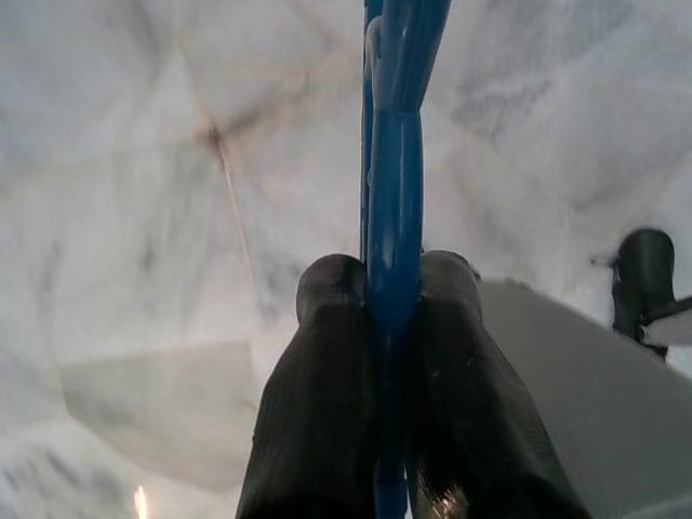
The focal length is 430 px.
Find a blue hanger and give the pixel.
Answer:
[396,163]

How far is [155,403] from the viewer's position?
0.729m

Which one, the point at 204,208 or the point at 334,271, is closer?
the point at 334,271

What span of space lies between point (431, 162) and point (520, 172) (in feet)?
0.396

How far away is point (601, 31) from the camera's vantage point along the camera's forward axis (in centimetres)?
54.7

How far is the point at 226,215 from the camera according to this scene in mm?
651

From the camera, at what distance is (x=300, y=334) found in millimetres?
71

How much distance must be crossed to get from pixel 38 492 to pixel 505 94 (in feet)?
3.383

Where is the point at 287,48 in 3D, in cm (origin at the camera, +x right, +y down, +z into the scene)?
(-7.9, -29.0, 58.8)

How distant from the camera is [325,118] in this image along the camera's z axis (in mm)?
601

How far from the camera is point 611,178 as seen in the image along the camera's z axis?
580 mm

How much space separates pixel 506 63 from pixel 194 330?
0.600 m

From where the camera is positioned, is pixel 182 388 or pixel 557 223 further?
pixel 182 388

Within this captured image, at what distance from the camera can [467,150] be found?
1.947 feet

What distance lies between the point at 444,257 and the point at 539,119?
0.571 metres

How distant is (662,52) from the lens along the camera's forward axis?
21.48 inches

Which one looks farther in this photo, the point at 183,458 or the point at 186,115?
the point at 183,458

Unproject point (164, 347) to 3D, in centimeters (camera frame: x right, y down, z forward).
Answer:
(-29.5, 14.2, 70.6)
